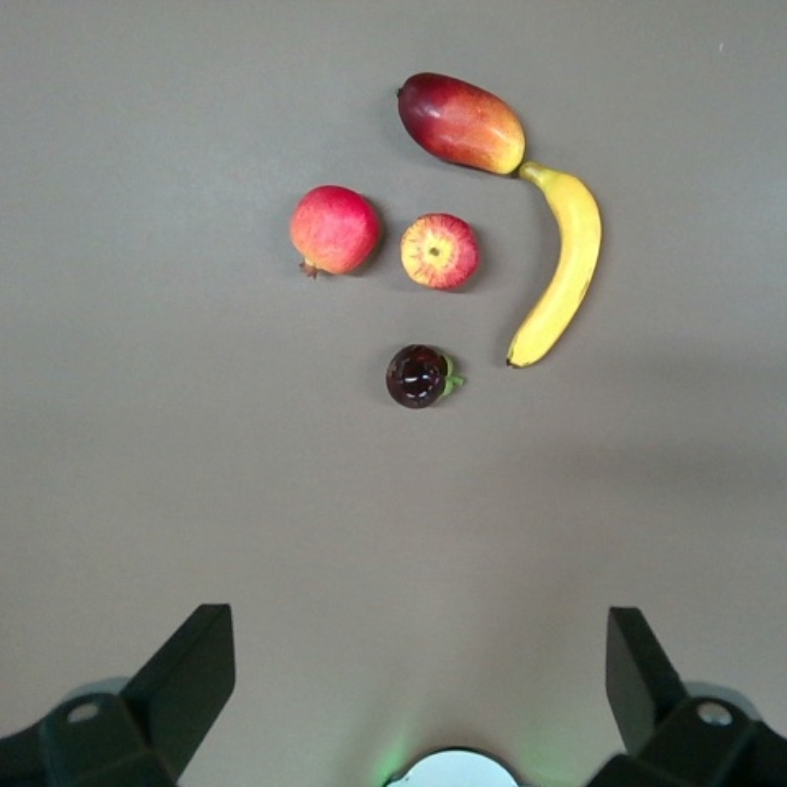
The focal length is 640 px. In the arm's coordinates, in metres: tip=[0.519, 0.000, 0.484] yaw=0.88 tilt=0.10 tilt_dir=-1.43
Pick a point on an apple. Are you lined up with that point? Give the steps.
Apple: pixel (438, 245)
Where the gripper would land: (483, 381)
Error right in the picture: about -0.036 m
Error up in the picture: about 0.132 m
Picture right, in the arm's axes = (cos(yaw), sin(yaw)) = (cos(0.88), sin(0.88)) = (0.637, 0.771)
Picture up, in the arm's axes = (-sin(yaw), cos(yaw)) = (-0.771, 0.637)
Move = error right * picture right + error up * picture up = -0.036 * (0.637, 0.771) + 0.132 * (-0.771, 0.637) = (-0.125, 0.056) m
Goal = tip + move = (0.519, 0.000) + (-0.125, 0.056) = (0.394, 0.056) m
Distance to move = sqrt((-0.125)^2 + 0.056^2) = 0.137 m
Lined up (within 0.02 m)? 0.137 >= 0.02, so no
